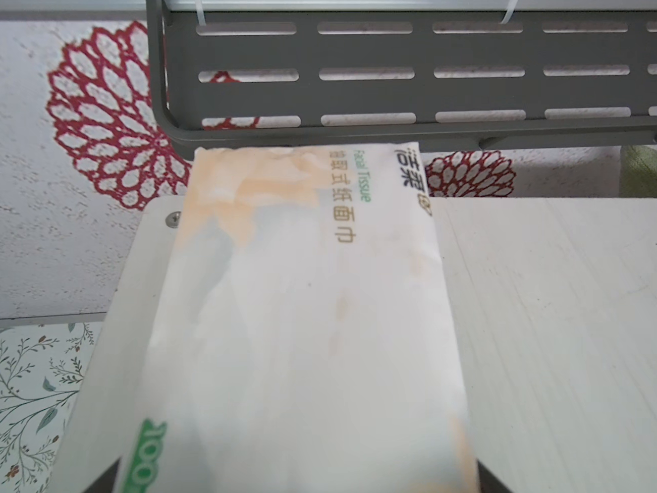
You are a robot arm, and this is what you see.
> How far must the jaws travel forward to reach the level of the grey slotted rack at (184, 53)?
Around 219 millimeters forward.
